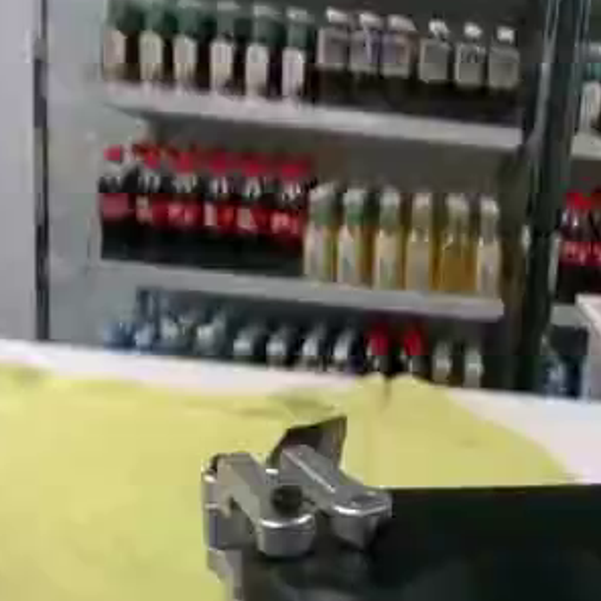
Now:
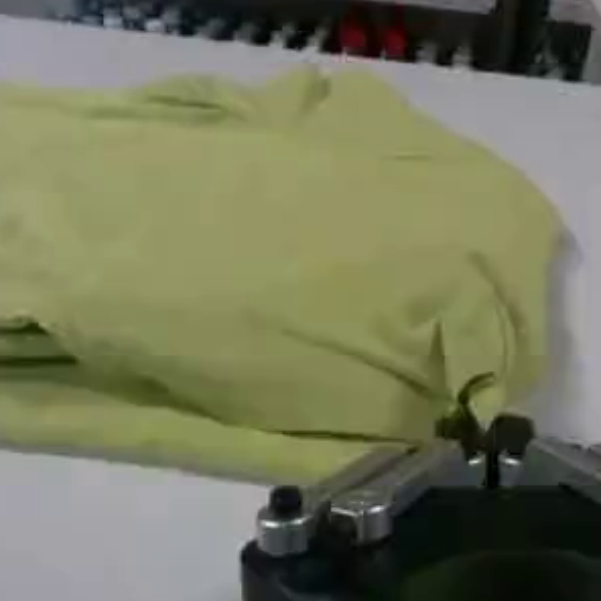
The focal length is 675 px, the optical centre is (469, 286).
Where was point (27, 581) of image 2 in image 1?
out of view
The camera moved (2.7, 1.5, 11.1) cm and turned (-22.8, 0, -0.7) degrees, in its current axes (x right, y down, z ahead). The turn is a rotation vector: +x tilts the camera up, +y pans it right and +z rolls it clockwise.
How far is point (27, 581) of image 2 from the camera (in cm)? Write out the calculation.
In image 1: out of view, so can't triangulate
Estimated depth ≈ 17.6 cm
